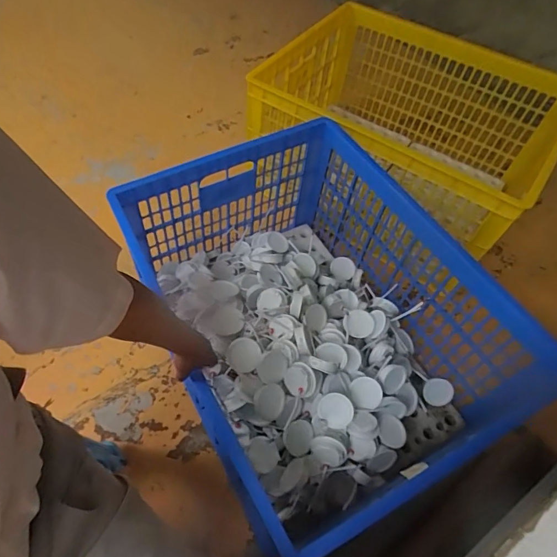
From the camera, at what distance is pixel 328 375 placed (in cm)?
95.4

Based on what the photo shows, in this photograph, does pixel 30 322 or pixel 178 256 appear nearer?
pixel 30 322

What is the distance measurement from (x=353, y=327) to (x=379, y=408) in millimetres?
195

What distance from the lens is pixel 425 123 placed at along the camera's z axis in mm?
1642

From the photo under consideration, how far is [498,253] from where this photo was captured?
58.94 inches

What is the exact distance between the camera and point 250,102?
1275 millimetres

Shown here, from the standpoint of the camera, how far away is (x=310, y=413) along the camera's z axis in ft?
3.123

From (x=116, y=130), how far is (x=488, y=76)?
4.396ft

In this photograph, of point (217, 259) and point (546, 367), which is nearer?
point (546, 367)

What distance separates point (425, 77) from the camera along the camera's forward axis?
1.507 m

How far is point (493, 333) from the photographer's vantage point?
0.951 meters

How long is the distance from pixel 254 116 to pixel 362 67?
1.733 feet

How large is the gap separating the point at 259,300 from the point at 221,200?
317 millimetres

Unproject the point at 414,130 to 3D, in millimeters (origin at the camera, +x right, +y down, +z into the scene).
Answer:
(505, -560, 1670)

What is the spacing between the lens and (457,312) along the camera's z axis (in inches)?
40.27

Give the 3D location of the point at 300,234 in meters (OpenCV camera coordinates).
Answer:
(0.067, -0.145, 1.413)

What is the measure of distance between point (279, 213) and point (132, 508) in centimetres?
106.9

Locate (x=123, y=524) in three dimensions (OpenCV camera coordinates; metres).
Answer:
(-0.167, 0.263, 0.446)

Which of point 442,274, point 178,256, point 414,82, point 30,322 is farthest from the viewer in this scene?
point 414,82

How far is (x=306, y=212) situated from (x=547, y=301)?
2.672 ft

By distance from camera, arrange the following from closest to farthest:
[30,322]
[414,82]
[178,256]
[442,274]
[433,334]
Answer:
[30,322], [442,274], [433,334], [178,256], [414,82]

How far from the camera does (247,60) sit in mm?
1923
